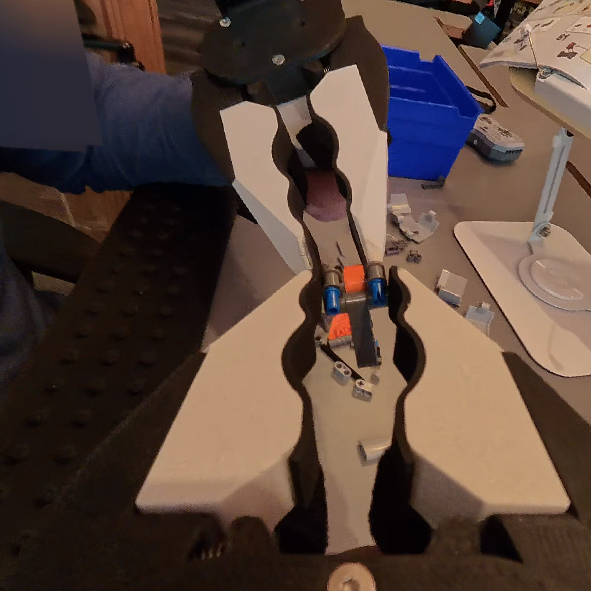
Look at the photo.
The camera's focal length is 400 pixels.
Relative to the camera, the white stand at pixel (562, 297) sits at a depth of thirty-eight centimetres.
From where the picture was taken, the spot at pixel (434, 175) is about fifty-three centimetres away.
The blue bin at pixel (426, 120) appears at a camera distance of forty-seven centimetres.
Of the spot at pixel (50, 422) and the spot at pixel (149, 243), the shallower in depth is the spot at pixel (50, 422).
The spot at pixel (504, 468) is at a depth of six centimetres.
The nearer to the camera, of the spot at pixel (364, 326) and the spot at pixel (269, 254), is the spot at pixel (364, 326).
The spot at pixel (228, 264) lies at roughly thirty-nine centimetres from the camera.
The white stand at pixel (562, 297) lies at a distance from the blue bin at pixel (426, 120) of about twenty-six centimetres.
